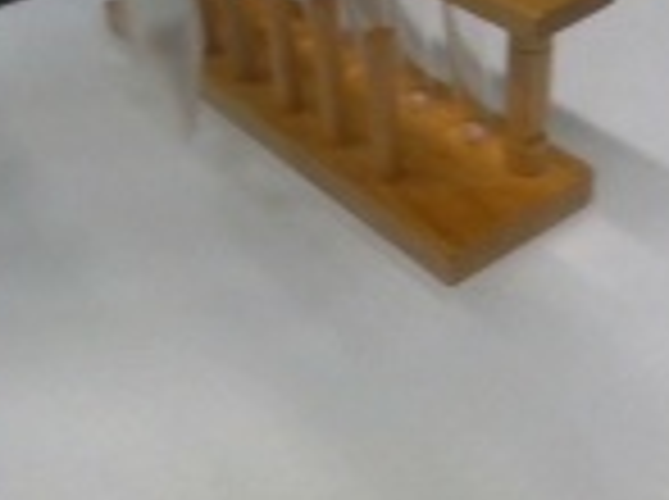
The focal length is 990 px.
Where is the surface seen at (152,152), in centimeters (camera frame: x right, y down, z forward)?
(-7.2, -3.9, 39.2)

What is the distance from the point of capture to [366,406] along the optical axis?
288 mm

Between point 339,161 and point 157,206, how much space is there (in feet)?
0.229

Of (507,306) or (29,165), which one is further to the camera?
(29,165)

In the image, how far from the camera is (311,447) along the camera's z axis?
0.278 meters

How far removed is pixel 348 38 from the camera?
1.224ft

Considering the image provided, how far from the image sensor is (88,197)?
37.2 centimetres

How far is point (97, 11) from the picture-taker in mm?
486

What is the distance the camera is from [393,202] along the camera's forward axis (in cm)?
33.6

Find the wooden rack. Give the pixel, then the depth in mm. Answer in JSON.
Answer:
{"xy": [425, 106], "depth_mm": 376}

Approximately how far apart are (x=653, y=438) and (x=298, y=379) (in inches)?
4.04

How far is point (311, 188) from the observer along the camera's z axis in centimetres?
36.8

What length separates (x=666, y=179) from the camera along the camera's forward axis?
357 millimetres

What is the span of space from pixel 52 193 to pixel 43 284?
0.169 feet

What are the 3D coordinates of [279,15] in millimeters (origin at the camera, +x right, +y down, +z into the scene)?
(-20, -84, 355)

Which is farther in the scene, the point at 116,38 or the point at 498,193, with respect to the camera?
the point at 116,38

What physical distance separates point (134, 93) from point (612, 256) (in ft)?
0.703

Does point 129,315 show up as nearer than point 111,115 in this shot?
Yes
